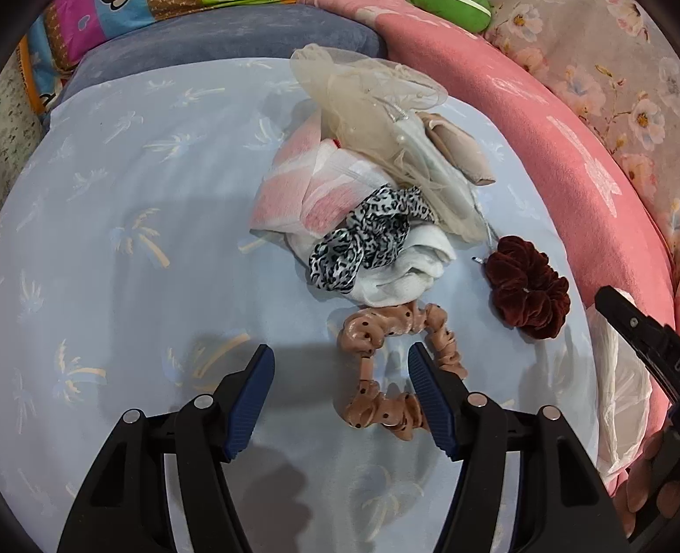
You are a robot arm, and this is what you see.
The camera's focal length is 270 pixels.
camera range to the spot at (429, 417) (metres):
0.085
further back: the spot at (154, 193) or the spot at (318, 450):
spot at (154, 193)
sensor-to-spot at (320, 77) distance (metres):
0.128
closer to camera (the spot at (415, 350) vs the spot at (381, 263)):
spot at (415, 350)
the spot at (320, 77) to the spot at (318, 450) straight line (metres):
0.203
